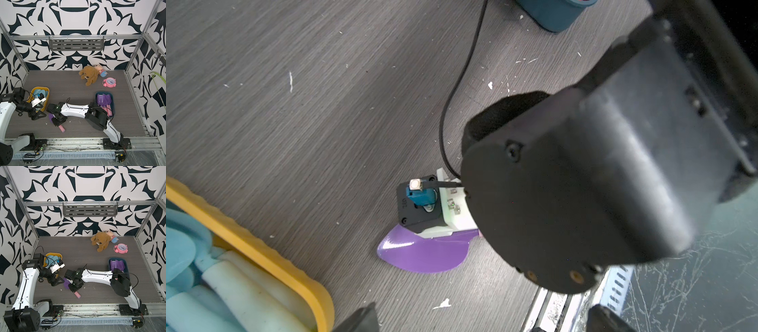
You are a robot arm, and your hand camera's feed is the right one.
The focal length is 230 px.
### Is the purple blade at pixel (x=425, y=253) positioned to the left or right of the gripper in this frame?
Left

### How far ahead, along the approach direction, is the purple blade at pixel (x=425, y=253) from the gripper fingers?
134 mm

